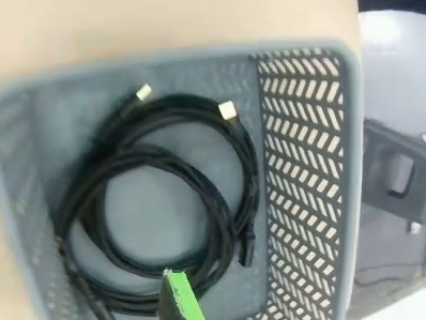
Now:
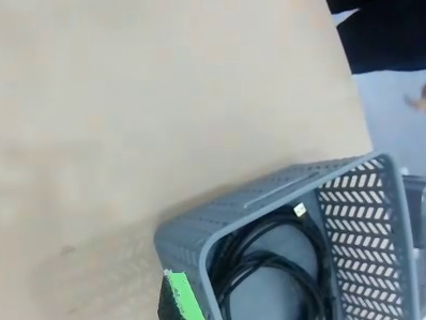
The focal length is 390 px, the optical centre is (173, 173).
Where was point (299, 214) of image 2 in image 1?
[225, 116]
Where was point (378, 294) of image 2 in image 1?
[305, 252]
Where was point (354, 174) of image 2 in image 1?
[303, 78]
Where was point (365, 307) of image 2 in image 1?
[290, 264]
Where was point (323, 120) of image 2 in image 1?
[295, 11]
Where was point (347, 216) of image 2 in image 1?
[287, 136]
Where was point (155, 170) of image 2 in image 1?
[42, 18]
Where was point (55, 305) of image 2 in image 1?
out of view
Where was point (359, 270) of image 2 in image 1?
[290, 212]
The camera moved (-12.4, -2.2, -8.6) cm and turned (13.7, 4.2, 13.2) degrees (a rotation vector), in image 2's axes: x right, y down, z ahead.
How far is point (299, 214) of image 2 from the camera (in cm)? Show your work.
In image 1: (225, 116)
Lens distortion: too large to triangulate
Depth by eye ≈ 41.9 cm
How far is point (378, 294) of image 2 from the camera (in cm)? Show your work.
In image 1: (305, 252)
Lens distortion: too large to triangulate
Depth by eye ≈ 39.2 cm
